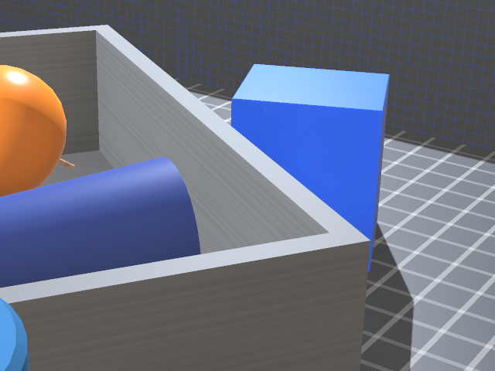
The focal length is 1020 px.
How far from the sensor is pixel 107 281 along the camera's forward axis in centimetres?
29.9

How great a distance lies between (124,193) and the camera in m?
0.386

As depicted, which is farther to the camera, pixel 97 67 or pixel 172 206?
pixel 97 67

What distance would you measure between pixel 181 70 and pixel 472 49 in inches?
10.68

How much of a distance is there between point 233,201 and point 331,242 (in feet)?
0.292

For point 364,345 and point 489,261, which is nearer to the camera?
point 364,345

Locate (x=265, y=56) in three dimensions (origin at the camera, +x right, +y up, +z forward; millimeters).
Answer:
(15, 106, 840)

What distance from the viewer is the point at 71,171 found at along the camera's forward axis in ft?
1.856

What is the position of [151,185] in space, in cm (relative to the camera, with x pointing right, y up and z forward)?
(-3.7, 0.0, 39.0)

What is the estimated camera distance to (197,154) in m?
0.442

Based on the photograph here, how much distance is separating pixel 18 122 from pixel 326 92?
138 millimetres

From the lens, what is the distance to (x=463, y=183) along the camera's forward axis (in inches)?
22.60

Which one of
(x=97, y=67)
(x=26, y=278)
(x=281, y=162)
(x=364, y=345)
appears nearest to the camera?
(x=26, y=278)

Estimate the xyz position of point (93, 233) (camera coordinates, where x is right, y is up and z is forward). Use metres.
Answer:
(-0.057, -0.018, 0.375)

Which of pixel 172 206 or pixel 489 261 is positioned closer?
pixel 172 206

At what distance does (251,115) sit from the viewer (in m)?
0.452

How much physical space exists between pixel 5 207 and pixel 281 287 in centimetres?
11.7

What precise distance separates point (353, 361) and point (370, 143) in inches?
5.07

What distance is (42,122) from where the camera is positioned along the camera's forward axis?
45.3cm

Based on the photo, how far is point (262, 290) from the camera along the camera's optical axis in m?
0.319

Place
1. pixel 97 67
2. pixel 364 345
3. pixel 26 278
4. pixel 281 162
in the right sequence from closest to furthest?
pixel 26 278
pixel 364 345
pixel 281 162
pixel 97 67

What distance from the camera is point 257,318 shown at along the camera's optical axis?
1.059 ft
